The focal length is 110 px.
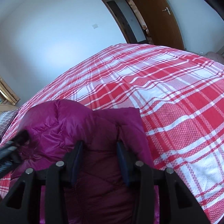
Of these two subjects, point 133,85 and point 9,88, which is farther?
point 9,88

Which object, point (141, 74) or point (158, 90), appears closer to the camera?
point (158, 90)

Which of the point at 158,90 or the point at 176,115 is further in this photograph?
the point at 158,90

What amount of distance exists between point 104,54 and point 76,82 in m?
0.418

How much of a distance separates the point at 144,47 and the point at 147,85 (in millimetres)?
434

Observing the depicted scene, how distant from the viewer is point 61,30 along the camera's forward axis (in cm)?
140.2

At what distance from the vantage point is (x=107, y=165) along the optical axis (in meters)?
0.102

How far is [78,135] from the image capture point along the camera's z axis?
110 millimetres

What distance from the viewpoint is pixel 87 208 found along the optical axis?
2.77 inches

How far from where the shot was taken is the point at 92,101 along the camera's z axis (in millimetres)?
287

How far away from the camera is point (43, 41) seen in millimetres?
1392

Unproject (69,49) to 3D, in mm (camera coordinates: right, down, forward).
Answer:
(-769, -1240, 1677)

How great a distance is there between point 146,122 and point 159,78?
13.0 cm

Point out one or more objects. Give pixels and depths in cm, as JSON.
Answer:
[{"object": "plaid bed", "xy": [188, 103], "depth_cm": 14.0}, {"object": "jacket", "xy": [71, 124], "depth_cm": 11.2}]

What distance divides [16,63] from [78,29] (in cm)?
149.7

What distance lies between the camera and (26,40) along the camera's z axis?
1.211 metres

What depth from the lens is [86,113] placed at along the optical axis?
4.74 inches

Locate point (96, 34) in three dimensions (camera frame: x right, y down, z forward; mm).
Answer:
(-247, -1521, 1649)
